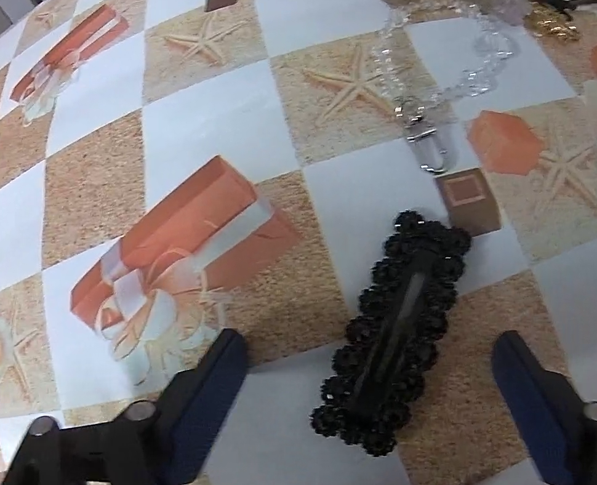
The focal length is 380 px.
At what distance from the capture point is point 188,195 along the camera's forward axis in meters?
0.147

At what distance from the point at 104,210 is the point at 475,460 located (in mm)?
175

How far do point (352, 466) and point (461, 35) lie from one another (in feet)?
0.618

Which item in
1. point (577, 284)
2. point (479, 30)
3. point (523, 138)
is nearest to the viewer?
point (577, 284)

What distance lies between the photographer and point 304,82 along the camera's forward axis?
0.506 ft

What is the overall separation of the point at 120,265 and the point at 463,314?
132 mm

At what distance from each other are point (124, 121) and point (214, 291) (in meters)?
0.100

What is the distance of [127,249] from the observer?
0.479ft

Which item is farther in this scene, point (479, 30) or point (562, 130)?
point (479, 30)

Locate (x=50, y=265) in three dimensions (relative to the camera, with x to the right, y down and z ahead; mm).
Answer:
(-119, 11, 152)

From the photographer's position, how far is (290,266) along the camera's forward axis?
131 mm

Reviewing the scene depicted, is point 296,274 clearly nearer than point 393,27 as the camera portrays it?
Yes

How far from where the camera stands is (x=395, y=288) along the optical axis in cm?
11.6

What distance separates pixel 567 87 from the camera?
5.25 inches

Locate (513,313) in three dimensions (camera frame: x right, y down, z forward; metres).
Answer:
(0.072, 0.025, 0.112)

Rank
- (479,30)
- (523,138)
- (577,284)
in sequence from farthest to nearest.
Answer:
(479,30) > (523,138) > (577,284)

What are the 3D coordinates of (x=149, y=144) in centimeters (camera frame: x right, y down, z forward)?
(-6.9, -4.3, 15.9)

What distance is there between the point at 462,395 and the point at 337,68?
140mm

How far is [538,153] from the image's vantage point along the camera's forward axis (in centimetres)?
12.7

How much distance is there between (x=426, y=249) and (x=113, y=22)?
0.233 metres

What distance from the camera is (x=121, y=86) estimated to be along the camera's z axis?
6.90 inches

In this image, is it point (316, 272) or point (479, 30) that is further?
point (479, 30)

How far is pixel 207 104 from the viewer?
160mm
